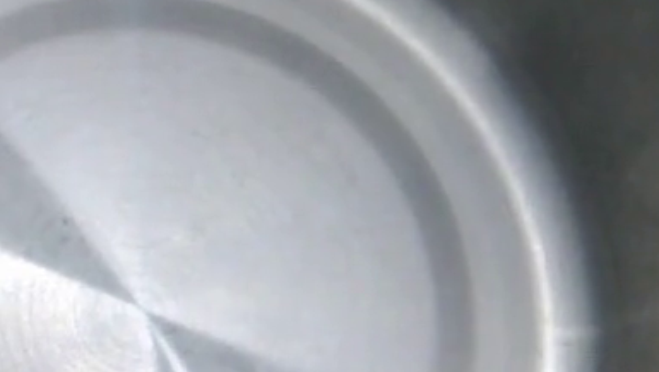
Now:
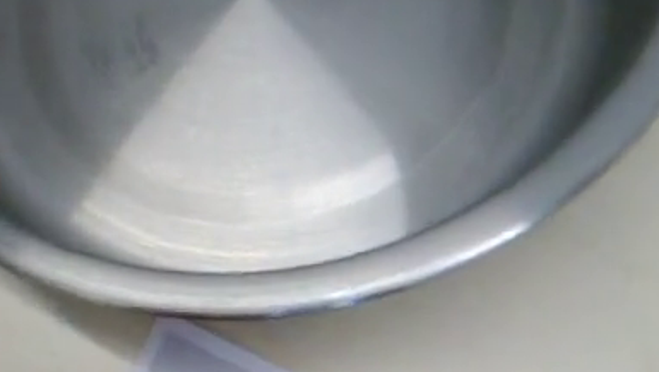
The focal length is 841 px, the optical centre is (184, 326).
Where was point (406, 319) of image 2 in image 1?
out of view
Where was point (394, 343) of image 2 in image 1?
out of view
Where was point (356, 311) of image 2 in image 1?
out of view
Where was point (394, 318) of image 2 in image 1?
out of view
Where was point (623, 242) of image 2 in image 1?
out of view
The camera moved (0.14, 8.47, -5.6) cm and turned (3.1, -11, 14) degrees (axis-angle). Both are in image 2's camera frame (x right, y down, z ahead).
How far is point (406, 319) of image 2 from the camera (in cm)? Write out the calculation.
In image 1: out of view, so can't triangulate
Depth ≈ 17.8 cm
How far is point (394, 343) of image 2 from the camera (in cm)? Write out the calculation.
In image 1: out of view, so can't triangulate
Depth ≈ 17.8 cm
